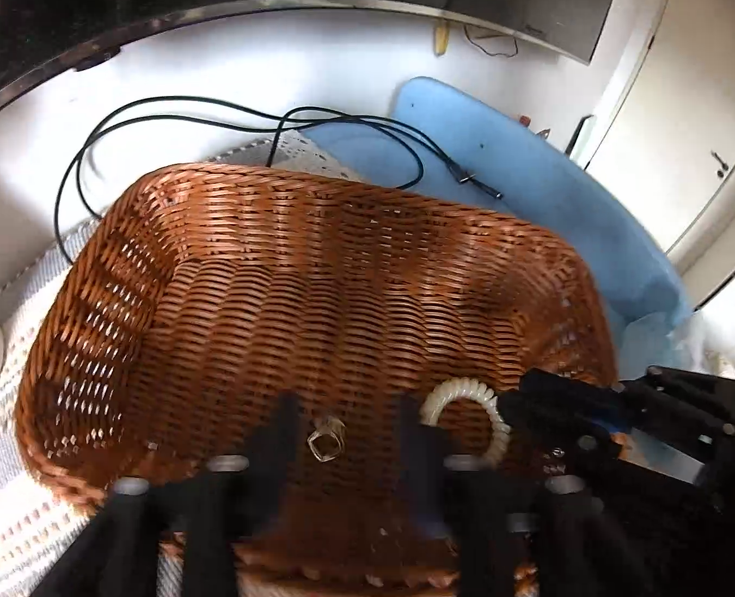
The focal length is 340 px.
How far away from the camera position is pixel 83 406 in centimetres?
11.7

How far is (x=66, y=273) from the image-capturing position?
18.5cm

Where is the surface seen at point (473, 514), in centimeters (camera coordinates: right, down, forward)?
(2.5, 4.9, 6.3)

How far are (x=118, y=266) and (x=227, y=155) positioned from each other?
18.3cm

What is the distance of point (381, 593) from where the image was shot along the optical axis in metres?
0.081

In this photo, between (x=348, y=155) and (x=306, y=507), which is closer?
(x=306, y=507)

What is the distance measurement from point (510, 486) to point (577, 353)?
5.11 inches

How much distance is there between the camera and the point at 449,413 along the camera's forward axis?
0.542 ft

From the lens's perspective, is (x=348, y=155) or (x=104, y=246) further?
(x=348, y=155)

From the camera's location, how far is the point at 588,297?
0.171 m

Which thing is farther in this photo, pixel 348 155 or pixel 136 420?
pixel 348 155

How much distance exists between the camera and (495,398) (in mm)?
168

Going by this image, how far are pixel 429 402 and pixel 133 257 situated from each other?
0.185 meters

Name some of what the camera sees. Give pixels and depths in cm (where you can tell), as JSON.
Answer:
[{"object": "black cable", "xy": [250, 111]}, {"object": "cream spiral bracelet", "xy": [466, 407]}, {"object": "brown wicker basket", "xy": [302, 288], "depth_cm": 20.4}, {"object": "small clear ring", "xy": [325, 443]}, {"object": "patterned woven mat", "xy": [3, 511]}]

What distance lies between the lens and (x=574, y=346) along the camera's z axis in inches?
6.65

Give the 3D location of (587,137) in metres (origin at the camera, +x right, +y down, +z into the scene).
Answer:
(1.311, -0.955, 1.505)

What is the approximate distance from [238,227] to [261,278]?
3.6cm

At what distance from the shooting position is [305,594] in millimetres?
78
